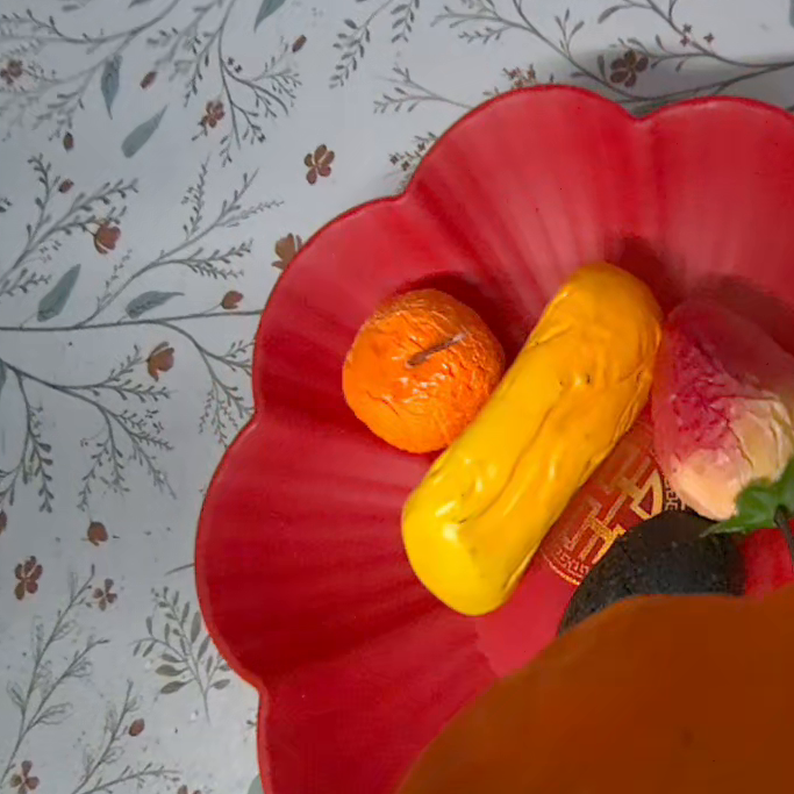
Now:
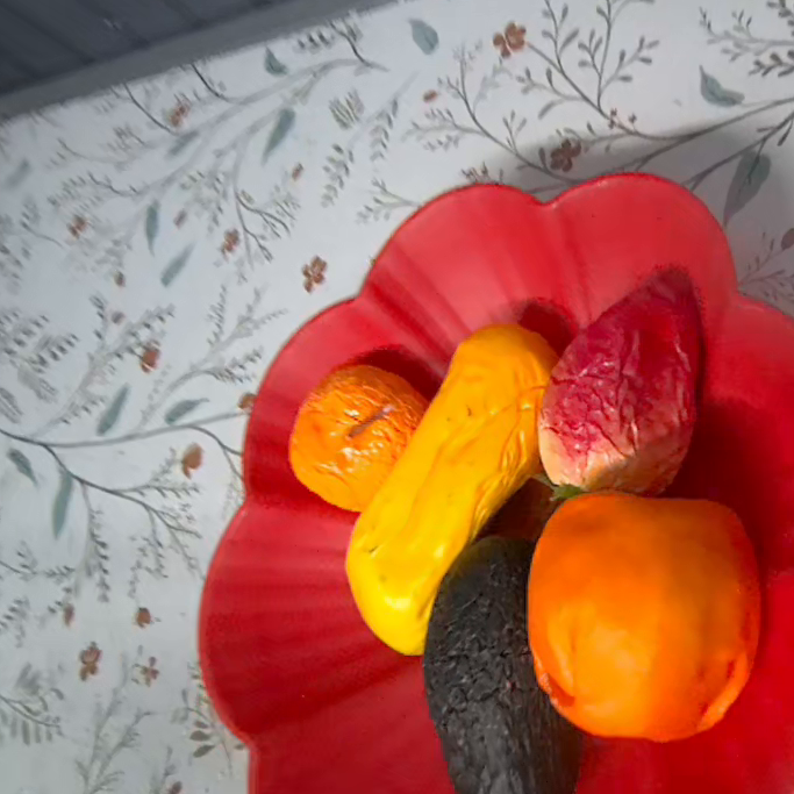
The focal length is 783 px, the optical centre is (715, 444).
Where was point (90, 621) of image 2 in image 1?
[28, 532]
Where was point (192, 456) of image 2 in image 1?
[161, 356]
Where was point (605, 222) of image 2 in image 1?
[703, 152]
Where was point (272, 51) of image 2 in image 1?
out of view
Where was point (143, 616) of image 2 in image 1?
[97, 532]
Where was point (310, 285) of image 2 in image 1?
[314, 176]
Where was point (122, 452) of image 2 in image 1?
[70, 343]
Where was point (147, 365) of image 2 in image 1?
[103, 246]
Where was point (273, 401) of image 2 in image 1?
[292, 305]
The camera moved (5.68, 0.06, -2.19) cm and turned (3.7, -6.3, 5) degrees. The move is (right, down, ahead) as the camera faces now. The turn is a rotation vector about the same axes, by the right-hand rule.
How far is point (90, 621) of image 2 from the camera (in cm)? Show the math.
Same point in image 1: (28, 532)
Lens distortion: small, but non-square pixels can throw off triangulation
Depth ≈ 38.8 cm
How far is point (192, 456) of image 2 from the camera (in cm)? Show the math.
Same point in image 1: (161, 356)
Lens distortion: small
Without the rotation = (161, 356) rotated by (-3.7, 6.3, -5) degrees = (280, 453)
Shift in x = 280 - 192 = 88 px
Pixels from centre = 280 - 715 = -435 px
Depth = (focal length · move right - pixels from centre · move ahead) / shift = (783 · 5.68 - (-435) · (-2.19)) / 88 = (4447.44 - 952.65) / 88 = 3494.79 / 88 = 39.7 cm
